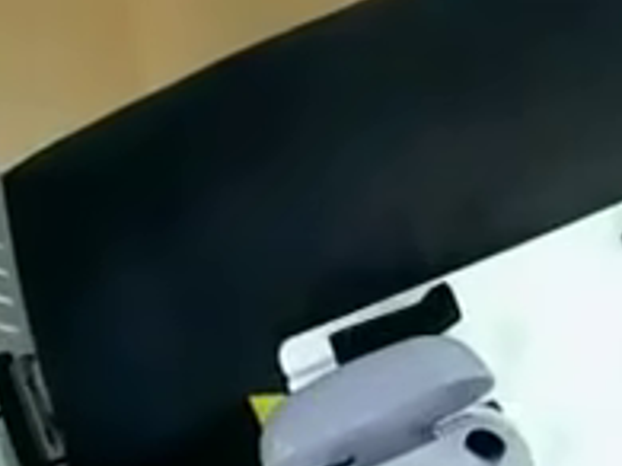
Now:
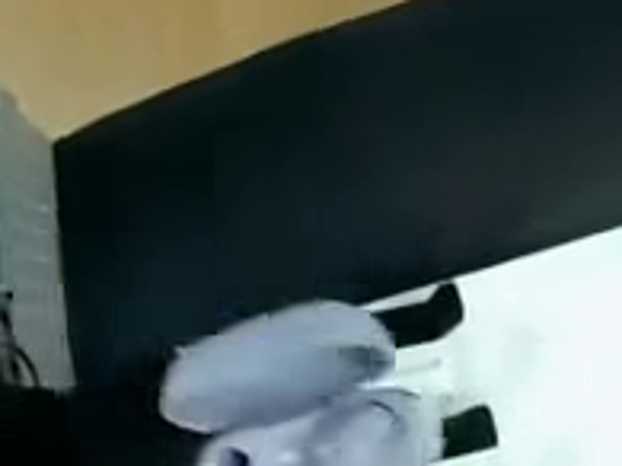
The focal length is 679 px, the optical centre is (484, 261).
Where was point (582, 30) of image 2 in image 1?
[540, 22]
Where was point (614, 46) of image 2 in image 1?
[573, 36]
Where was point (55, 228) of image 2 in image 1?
[17, 264]
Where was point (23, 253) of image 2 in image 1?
out of view
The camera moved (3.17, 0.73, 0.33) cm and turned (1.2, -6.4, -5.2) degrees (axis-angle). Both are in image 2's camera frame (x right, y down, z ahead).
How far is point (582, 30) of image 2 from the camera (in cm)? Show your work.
Match in image 1: (540, 22)
Lens distortion: too large to triangulate
Depth by eye ≈ 38.0 cm
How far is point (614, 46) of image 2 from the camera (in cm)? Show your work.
Match in image 1: (573, 36)
Lens distortion: too large to triangulate
Depth by eye ≈ 37.5 cm
